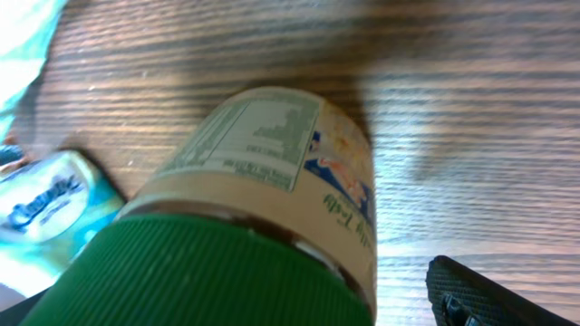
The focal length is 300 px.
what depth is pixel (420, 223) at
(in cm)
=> The depth is 12 cm.
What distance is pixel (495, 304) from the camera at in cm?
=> About 7 cm.
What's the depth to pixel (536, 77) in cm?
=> 8 cm.
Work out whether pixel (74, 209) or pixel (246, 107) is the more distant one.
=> Looks like pixel (74, 209).
